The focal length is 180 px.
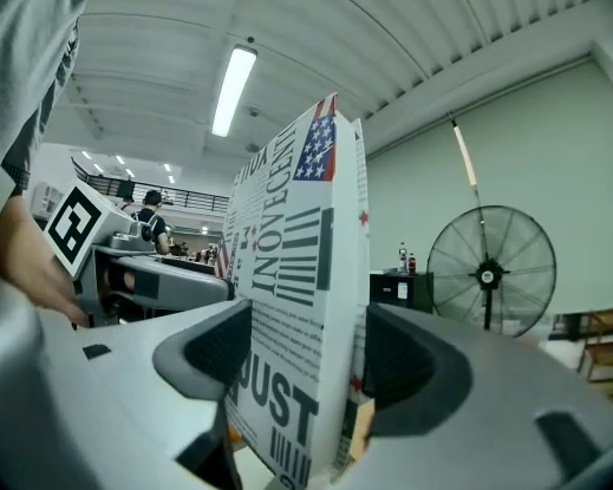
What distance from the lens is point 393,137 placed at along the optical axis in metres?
1.672

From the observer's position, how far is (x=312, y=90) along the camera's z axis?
1380 millimetres

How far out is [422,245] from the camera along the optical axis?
61.63 inches

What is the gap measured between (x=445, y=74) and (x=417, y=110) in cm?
45.3

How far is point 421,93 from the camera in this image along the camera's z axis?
1.175 m

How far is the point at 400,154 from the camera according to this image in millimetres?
1715

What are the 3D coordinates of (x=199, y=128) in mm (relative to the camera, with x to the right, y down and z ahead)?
(-1355, -1408, 1735)

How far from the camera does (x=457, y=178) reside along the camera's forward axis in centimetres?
123.4

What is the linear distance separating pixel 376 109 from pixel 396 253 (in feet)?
5.378

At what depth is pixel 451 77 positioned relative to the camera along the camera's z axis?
88.4 cm

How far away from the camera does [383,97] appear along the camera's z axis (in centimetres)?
140.4

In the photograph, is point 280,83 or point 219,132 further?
point 219,132

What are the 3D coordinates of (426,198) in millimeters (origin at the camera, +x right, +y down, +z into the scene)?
(1179, -420, 1509)

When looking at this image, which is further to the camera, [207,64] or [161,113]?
[161,113]

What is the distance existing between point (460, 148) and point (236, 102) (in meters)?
2.068

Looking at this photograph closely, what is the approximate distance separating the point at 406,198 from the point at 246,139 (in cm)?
223.3
